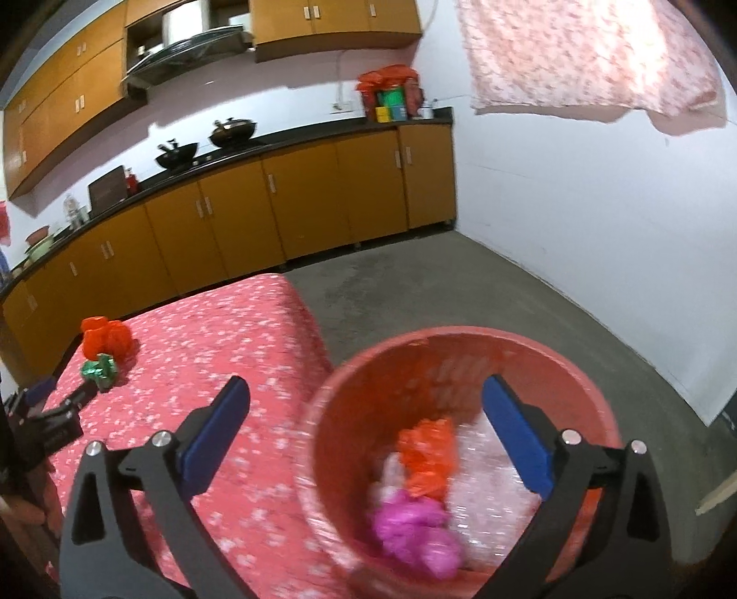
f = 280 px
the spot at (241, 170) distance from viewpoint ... 51.4 in
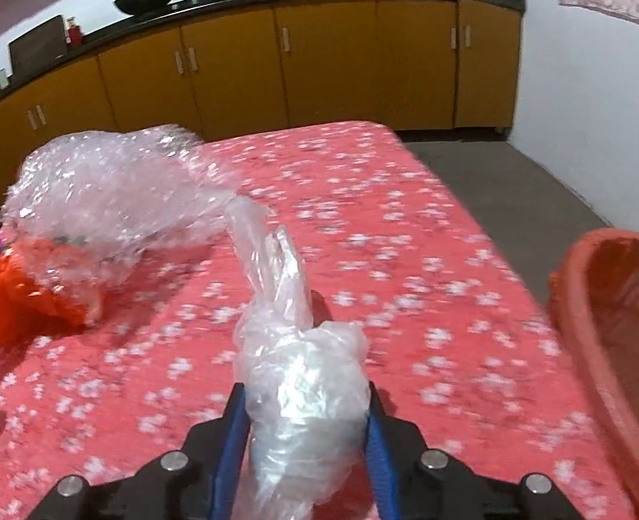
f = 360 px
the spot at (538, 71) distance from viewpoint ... 50.3 in
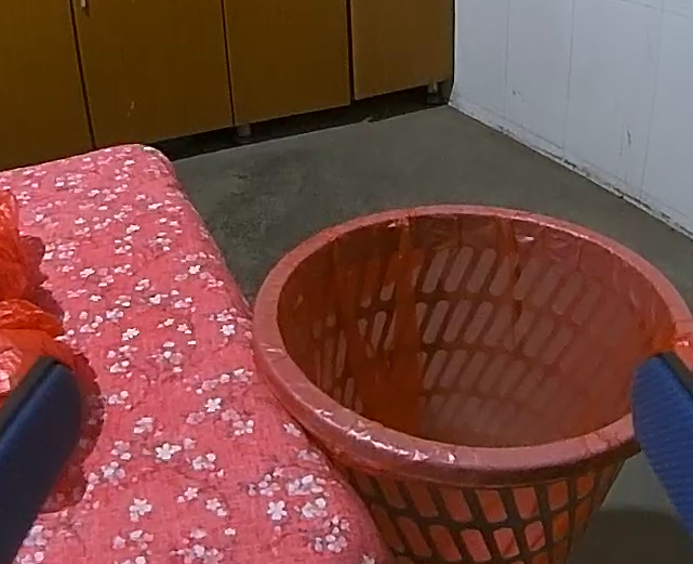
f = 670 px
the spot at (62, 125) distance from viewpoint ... 66.0 in
